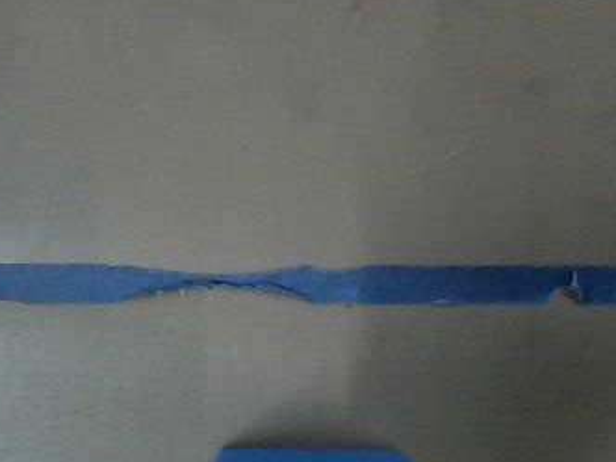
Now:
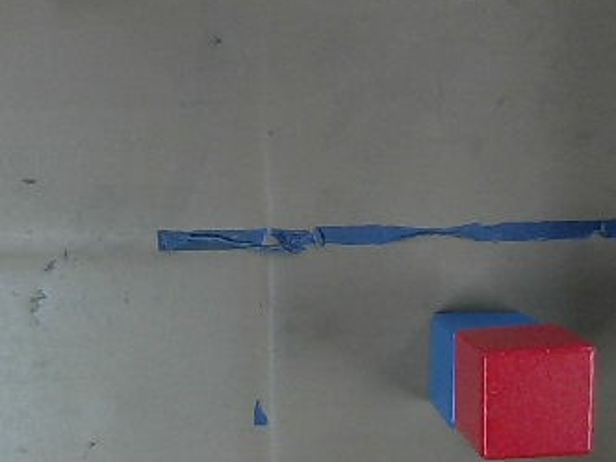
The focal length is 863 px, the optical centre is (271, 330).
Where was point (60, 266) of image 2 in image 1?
out of view
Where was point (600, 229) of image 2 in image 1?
[569, 285]
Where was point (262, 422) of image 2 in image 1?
out of view
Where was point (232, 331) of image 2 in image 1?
out of view
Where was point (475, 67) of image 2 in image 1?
out of view
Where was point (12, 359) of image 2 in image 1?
out of view
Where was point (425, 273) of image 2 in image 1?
[202, 366]
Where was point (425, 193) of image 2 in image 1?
[198, 200]
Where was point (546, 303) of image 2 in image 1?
[454, 433]
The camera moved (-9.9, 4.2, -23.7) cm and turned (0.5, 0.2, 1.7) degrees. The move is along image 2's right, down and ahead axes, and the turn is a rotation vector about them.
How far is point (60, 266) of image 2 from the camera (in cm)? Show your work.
Match in image 1: out of view, so can't triangulate
Depth by eye ≈ 44.9 cm
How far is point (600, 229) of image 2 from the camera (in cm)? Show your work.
Match in image 1: (569, 285)
Lens distortion: small
Corrected for the turn = (569, 285) rotated by (-0.5, -0.2, -1.7) degrees = (564, 284)
Shift in y = 284 - 229 = 55 px
Pixels from centre = 284 - 330 = -46 px
Depth = (focal length × move down - pixels from centre × move ahead) / shift = (863 × 4.2 - (-46) × (-23.7)) / 55 = (3624.6 - 1090.2) / 55 = 2534.4 / 55 = 46.1 cm
